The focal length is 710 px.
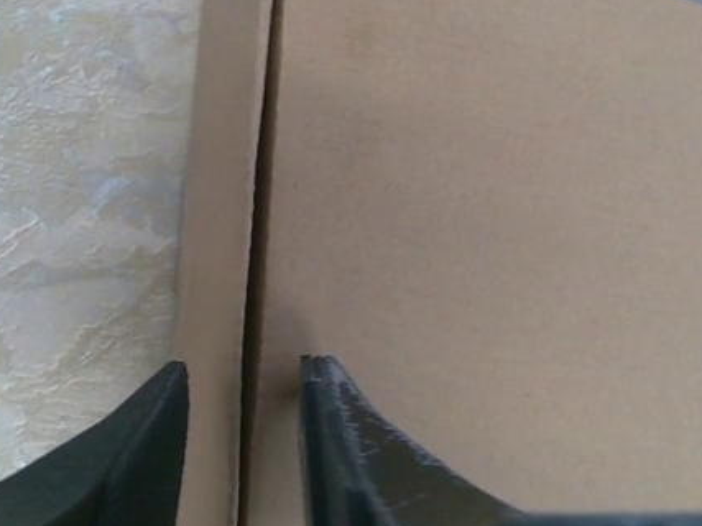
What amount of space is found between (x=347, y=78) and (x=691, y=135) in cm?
10.8

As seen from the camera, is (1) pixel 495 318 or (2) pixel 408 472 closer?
(2) pixel 408 472

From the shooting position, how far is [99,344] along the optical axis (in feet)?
0.636

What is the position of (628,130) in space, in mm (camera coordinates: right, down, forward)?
(75, -36, 198)

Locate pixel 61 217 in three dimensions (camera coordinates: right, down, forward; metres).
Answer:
(-0.081, -0.013, 0.190)

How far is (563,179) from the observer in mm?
187

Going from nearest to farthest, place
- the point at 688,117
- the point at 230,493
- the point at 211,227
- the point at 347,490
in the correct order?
the point at 347,490 < the point at 230,493 < the point at 211,227 < the point at 688,117

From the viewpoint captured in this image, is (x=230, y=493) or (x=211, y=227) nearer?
(x=230, y=493)

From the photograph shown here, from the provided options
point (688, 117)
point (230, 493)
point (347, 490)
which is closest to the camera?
point (347, 490)

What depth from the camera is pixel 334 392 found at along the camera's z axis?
12.2 cm

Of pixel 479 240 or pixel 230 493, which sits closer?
pixel 230 493

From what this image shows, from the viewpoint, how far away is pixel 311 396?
0.410 feet

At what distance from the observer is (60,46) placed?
0.625ft

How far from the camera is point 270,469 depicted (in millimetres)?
150

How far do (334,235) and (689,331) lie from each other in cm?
11.1

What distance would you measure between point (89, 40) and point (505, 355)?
5.60 inches

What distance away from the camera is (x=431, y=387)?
16.7 cm

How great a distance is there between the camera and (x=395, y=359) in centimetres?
16.3

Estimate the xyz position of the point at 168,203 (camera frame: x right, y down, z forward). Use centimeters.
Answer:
(-5.4, -1.8, 20.3)

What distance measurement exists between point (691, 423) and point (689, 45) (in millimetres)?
107

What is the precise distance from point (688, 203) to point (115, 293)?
0.163 metres

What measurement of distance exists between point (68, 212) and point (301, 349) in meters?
0.084

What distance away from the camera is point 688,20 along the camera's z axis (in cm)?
21.2
